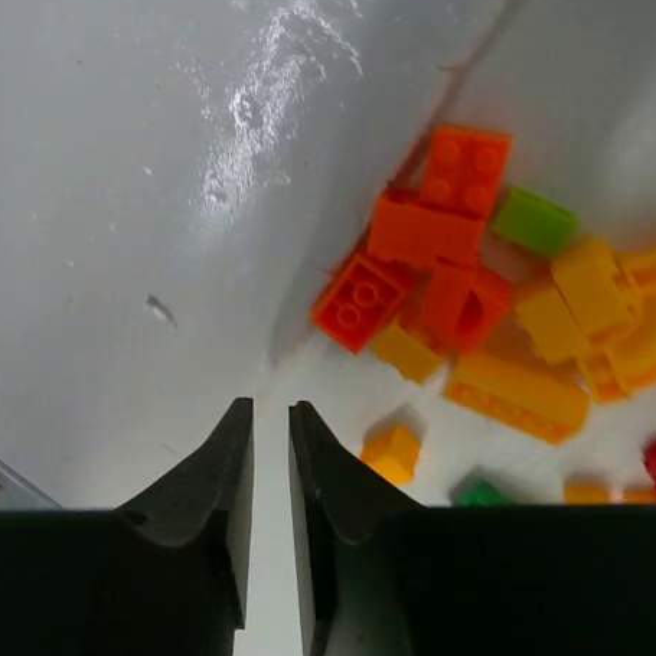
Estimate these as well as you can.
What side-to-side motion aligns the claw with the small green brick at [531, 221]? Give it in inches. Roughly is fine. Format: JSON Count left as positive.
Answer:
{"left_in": -2}
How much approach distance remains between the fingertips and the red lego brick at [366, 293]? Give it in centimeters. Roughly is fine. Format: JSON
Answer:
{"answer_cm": 2}
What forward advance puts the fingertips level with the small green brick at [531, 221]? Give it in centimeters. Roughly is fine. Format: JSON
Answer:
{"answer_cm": 2}
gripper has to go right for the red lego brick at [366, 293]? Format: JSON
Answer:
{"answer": true}
